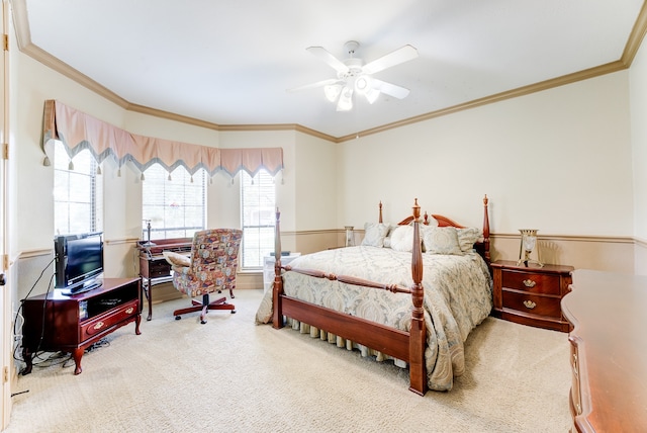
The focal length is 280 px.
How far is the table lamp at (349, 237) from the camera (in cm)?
484.8
